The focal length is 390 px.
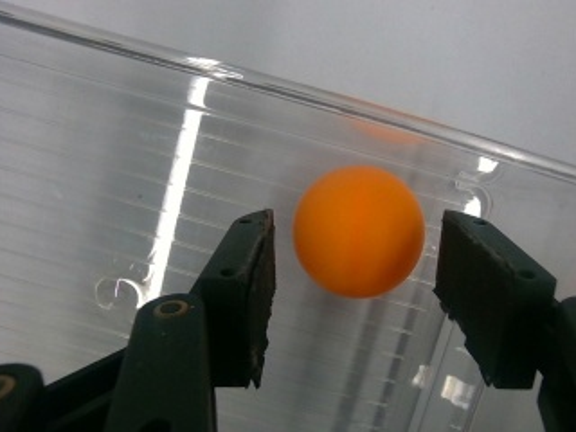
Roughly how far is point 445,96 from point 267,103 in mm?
68

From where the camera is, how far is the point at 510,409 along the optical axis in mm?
157

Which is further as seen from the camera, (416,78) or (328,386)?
(328,386)

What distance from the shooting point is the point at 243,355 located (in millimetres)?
73

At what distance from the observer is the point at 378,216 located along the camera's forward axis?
0.270ft

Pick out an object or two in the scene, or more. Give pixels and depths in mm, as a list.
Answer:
- orange ball (357, 233): 81 mm

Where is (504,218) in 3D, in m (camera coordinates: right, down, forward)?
(0.085, 0.001, 0.145)

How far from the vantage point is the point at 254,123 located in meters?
0.152

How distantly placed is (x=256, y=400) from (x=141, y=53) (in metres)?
0.148

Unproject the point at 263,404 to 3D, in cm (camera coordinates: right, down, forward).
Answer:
(-1.0, 8.0, 16.8)

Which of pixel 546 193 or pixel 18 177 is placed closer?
pixel 546 193

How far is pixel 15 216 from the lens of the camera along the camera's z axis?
0.554 feet

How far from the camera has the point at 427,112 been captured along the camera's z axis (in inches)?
5.67

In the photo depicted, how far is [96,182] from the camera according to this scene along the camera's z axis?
16.2cm

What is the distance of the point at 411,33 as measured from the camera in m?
0.140

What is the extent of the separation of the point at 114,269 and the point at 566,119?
18.7 cm

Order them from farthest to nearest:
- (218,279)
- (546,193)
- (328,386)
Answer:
(328,386) → (546,193) → (218,279)

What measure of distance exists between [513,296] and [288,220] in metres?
0.101
